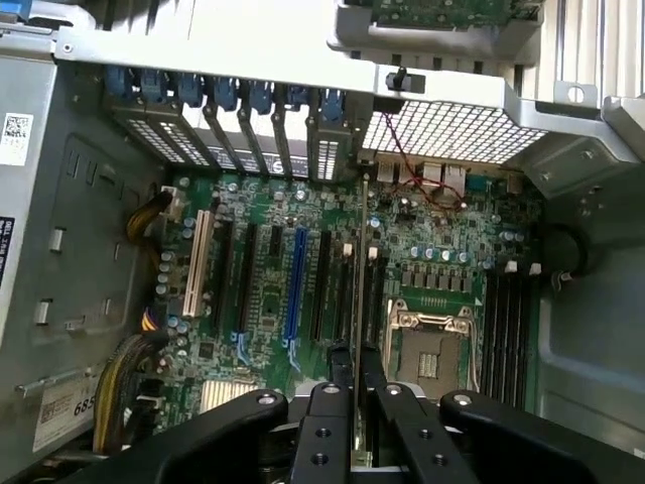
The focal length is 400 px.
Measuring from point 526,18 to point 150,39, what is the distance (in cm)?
31.3

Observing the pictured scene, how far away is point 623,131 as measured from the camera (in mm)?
210

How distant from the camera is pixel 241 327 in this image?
0.314m

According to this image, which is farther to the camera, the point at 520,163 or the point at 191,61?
the point at 520,163

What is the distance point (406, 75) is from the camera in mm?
197

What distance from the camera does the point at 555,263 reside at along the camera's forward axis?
0.321m

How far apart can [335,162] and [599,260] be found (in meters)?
0.197

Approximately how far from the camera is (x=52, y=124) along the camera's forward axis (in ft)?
0.639

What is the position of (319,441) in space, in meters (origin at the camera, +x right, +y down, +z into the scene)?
(0.000, 0.041, 0.083)

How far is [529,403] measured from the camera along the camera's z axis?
12.68 inches

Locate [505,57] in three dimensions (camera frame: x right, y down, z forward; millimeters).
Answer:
(177, -182, 379)

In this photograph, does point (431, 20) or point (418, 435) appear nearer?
point (418, 435)

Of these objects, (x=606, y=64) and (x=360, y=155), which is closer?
(x=360, y=155)

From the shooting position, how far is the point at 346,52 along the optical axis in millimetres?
378

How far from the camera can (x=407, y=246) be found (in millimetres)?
337

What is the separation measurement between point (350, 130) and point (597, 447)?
0.194 meters

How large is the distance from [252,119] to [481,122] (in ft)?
0.459
